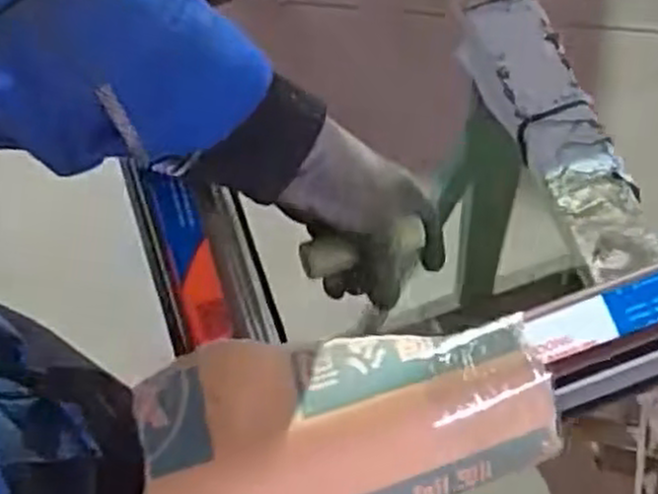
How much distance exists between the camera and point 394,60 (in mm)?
1694

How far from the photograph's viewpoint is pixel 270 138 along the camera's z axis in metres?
0.467

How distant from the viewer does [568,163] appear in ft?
2.028

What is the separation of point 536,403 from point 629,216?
0.226 metres

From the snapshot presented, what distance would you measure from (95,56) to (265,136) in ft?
0.334

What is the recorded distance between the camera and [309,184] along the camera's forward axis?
1.603 ft

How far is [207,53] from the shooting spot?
1.445 ft

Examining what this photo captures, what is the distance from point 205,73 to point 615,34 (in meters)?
1.379

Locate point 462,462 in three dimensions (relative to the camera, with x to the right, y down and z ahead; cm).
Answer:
(8.1, 13.0, 45.6)

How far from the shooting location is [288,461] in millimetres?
430

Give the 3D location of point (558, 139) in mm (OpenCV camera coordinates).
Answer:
(191, -88, 624)

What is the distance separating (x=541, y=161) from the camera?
2.053 ft

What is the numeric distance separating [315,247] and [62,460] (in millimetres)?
216

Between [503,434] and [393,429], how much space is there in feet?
0.224

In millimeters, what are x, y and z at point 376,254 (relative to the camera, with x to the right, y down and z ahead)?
(34, 6, 509)

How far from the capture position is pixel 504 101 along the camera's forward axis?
64.2cm

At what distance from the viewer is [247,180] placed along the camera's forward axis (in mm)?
487
